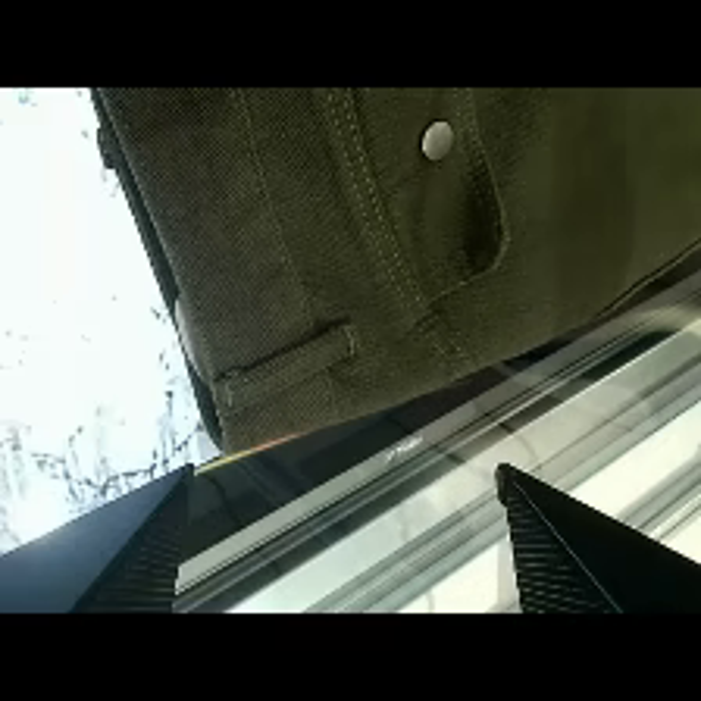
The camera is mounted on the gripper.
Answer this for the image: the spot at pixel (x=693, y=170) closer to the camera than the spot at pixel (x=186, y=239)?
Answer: No.
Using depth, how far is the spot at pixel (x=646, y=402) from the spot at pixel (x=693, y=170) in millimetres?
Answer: Roughly 141 millimeters.
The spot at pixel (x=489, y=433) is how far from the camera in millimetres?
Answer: Roughly 380 millimeters.
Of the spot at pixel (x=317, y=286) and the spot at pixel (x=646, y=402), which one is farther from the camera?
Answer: The spot at pixel (x=646, y=402).
